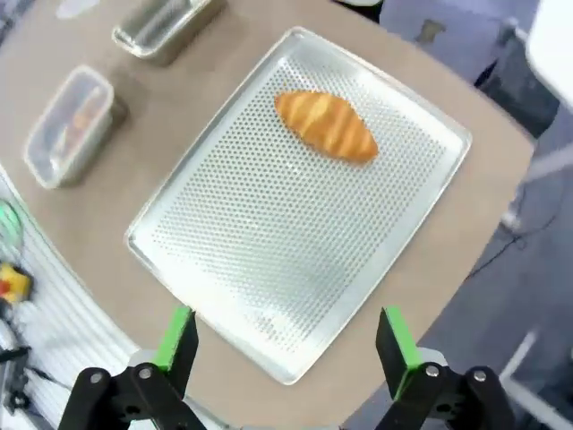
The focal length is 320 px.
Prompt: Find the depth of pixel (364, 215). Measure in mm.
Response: ~404 mm

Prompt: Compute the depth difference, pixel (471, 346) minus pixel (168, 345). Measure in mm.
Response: ~1093 mm

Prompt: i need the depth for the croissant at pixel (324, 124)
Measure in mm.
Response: ~372 mm

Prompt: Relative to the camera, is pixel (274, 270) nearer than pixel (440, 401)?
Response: no

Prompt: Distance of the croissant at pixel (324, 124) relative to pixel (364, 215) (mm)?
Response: ~125 mm

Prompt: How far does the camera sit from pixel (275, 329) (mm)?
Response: ~403 mm

